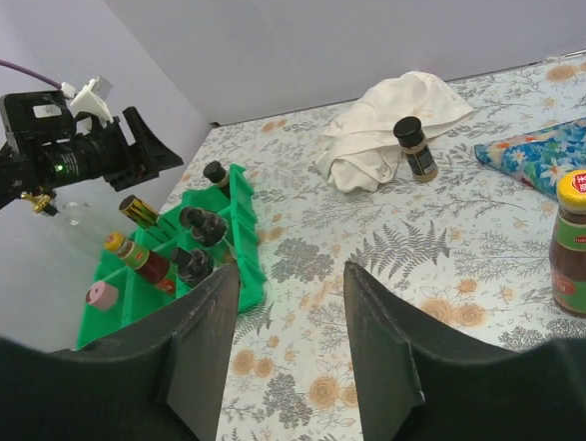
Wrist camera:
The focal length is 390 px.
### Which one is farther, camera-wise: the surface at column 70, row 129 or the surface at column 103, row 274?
the surface at column 103, row 274

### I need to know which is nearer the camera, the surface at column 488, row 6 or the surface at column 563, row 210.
the surface at column 563, row 210

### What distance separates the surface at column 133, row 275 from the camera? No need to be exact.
about 29 inches

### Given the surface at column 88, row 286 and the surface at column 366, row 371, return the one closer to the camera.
the surface at column 366, row 371

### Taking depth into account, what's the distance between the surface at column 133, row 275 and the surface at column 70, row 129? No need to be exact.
about 13 inches

